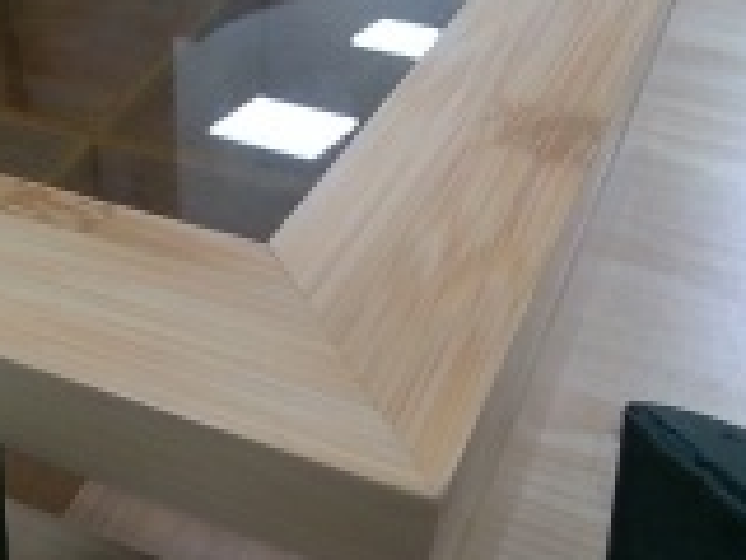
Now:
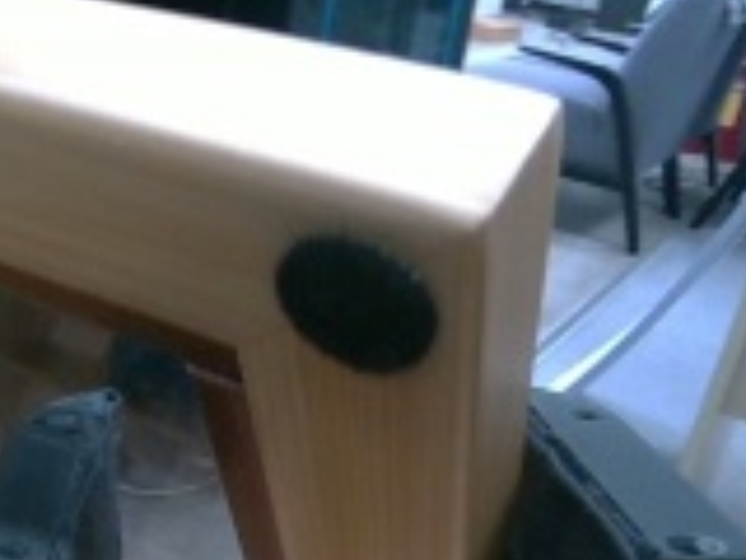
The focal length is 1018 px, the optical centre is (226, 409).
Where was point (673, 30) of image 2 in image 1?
out of view
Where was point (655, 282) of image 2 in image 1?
out of view
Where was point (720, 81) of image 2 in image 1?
out of view
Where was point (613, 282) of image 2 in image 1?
out of view
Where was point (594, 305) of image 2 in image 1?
out of view
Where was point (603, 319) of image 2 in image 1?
out of view
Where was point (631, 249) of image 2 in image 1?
out of view
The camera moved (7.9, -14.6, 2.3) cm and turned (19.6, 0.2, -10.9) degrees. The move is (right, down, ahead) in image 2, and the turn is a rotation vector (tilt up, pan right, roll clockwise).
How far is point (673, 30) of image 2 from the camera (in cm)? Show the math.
Same point in image 1: out of view, so can't triangulate
Depth ≈ 275.3 cm
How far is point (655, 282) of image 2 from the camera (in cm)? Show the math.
Same point in image 1: out of view, so can't triangulate
Depth ≈ 263.4 cm
